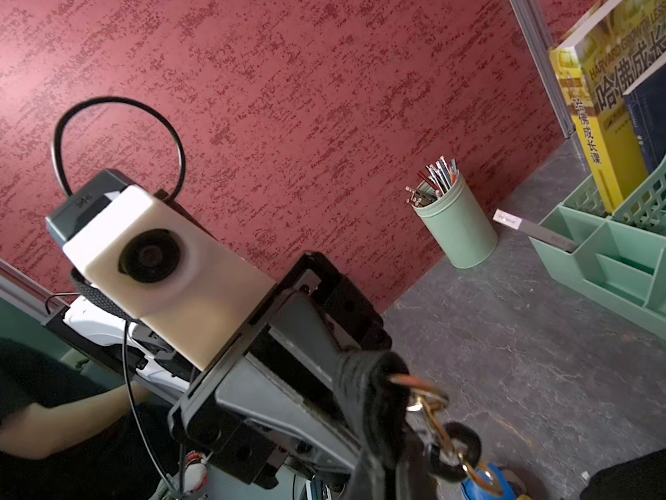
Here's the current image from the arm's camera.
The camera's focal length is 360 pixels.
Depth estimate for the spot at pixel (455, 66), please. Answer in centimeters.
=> 70.3 cm
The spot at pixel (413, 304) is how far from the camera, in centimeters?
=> 72.0 cm
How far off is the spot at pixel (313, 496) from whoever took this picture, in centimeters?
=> 56.9 cm
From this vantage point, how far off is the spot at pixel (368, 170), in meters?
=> 0.739 m
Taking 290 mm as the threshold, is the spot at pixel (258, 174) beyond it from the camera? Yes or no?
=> yes
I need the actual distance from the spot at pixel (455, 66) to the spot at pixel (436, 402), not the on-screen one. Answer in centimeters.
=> 75.0 cm
